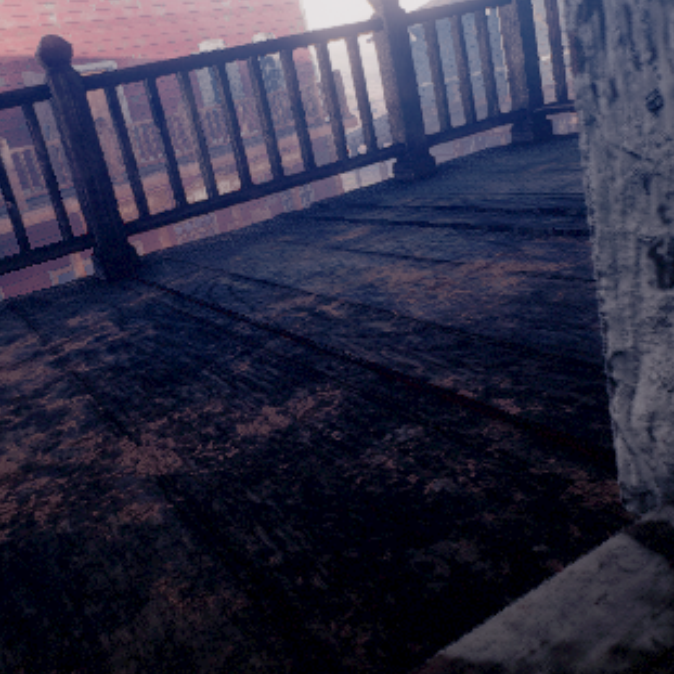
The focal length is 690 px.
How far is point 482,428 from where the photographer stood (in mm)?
1235

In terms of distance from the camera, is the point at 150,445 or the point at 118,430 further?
the point at 118,430

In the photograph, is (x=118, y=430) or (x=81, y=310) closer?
(x=118, y=430)

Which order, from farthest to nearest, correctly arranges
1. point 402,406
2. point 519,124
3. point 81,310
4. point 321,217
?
point 519,124 > point 321,217 > point 81,310 > point 402,406

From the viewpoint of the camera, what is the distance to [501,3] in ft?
14.0

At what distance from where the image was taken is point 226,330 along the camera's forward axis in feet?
6.80

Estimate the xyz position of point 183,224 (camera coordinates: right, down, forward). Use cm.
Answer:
(-387, -283, 1684)

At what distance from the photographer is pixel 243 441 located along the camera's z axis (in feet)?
4.42

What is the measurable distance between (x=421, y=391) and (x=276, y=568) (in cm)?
56

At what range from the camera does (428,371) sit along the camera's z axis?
1462mm

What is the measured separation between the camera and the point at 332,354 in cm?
172

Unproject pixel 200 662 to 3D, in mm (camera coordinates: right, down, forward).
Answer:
(-161, 374, 813)

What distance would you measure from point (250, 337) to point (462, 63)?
2.98 metres

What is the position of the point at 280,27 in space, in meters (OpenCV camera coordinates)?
(-1.63, -8.78, 19.08)

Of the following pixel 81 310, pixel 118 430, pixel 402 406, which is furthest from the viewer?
pixel 81 310

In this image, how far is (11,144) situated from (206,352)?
13511mm

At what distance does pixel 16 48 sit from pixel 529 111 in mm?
12383

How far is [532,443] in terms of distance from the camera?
116 centimetres

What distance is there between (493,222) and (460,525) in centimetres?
183

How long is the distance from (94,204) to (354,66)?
5.52 ft

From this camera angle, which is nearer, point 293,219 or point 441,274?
point 441,274

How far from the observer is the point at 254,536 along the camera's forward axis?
3.40ft

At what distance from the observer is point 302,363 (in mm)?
1693
